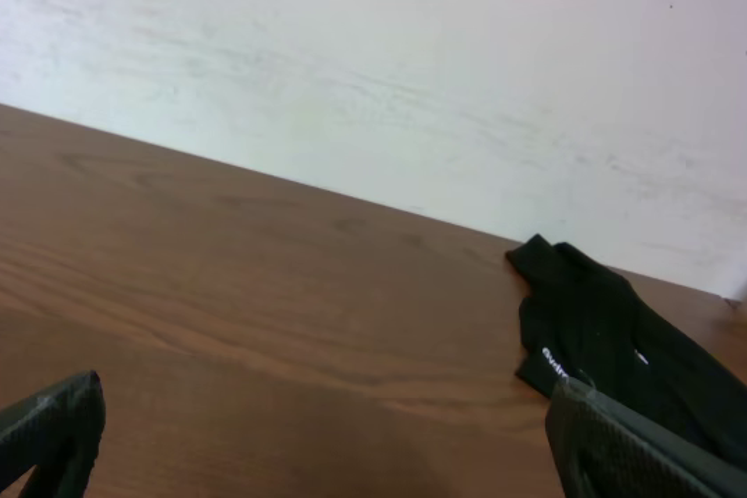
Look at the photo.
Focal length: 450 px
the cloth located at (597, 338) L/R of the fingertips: Right
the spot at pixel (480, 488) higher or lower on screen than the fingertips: Lower
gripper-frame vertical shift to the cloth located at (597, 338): Down 19 cm
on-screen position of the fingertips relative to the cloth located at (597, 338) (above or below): Below
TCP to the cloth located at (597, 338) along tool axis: 28 cm
